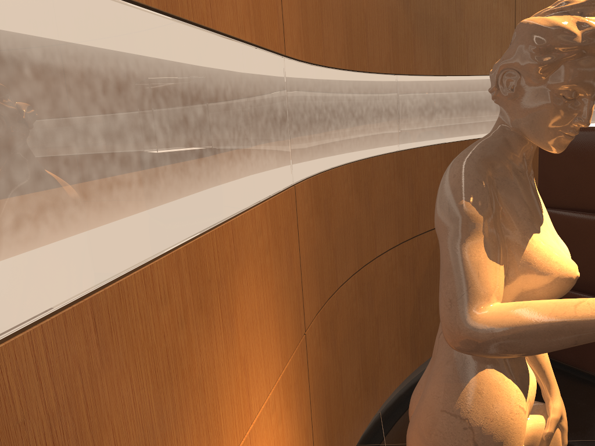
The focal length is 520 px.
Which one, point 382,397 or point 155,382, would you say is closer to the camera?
point 155,382

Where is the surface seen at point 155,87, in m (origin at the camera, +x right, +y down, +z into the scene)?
(-0.24, -0.23, 0.86)

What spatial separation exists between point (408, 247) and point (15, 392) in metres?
2.58

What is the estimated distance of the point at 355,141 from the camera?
7.77ft

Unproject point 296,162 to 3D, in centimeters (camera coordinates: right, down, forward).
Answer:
(0, -20, 172)

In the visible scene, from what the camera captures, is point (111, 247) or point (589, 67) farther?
point (589, 67)

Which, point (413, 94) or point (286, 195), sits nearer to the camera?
point (286, 195)

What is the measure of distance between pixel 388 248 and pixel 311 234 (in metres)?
0.99

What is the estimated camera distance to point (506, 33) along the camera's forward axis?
3.45 m

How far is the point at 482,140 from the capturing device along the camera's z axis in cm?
97

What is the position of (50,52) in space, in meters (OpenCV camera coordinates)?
(-0.30, -0.21, 0.63)

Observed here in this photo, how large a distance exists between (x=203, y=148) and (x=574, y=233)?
2711mm

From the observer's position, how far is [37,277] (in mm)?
600

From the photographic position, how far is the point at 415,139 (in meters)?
2.95

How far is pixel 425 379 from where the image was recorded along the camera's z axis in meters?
1.10

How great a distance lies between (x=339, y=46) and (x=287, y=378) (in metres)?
1.37

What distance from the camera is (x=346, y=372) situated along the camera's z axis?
2.32 metres

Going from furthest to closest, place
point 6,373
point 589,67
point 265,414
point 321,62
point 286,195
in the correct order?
1. point 321,62
2. point 286,195
3. point 265,414
4. point 589,67
5. point 6,373

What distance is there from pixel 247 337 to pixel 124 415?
50cm

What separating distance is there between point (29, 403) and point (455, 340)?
641mm

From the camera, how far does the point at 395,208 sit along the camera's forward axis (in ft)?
9.20

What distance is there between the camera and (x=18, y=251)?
1.88ft

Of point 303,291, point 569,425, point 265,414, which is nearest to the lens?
point 265,414
